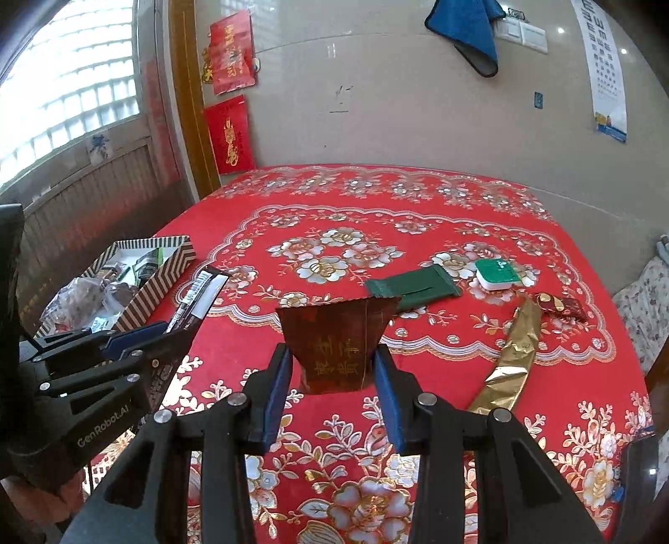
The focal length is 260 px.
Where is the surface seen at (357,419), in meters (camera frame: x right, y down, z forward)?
(0.019, 0.099, 0.167)

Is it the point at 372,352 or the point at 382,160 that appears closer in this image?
the point at 372,352

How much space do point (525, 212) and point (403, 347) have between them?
43.3cm

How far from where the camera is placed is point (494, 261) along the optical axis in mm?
264

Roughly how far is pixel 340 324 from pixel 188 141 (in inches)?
33.57

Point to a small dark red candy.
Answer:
(560, 306)

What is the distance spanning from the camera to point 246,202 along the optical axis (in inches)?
19.80

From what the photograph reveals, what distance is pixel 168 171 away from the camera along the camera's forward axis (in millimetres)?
637

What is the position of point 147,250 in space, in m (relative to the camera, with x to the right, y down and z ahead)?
(-0.315, -0.055, 0.358)

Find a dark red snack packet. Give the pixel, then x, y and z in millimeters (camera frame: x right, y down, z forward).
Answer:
[339,339], at (3, 24, 106)

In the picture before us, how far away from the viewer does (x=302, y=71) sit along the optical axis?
0.524 m

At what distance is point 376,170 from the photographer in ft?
1.981

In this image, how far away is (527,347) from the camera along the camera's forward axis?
0.532 ft

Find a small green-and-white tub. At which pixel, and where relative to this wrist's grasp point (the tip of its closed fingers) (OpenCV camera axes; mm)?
(498, 274), offset (187, -45, 118)

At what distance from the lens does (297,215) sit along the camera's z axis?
0.422 m

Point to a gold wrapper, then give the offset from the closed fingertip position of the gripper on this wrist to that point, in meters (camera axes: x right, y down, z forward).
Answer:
[512,360], offset (0.144, 0.026, 0.033)

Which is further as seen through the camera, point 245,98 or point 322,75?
point 245,98

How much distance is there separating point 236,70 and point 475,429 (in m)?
0.894

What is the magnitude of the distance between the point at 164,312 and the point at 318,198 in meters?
0.339

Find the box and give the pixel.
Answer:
[163, 274]

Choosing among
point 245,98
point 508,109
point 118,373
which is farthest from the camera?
point 245,98

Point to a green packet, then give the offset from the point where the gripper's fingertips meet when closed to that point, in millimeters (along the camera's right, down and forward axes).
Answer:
(412, 287), offset (81, -32, 124)

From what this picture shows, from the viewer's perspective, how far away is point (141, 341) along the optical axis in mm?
136
